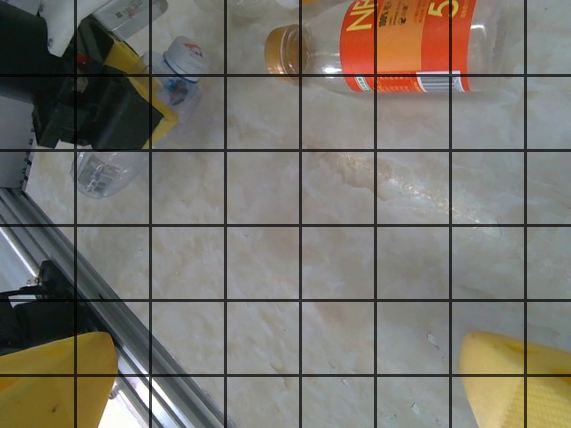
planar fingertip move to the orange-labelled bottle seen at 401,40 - right: 66 millimeters; up: 77 millimeters
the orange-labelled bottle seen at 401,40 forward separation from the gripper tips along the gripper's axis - 152 millimeters
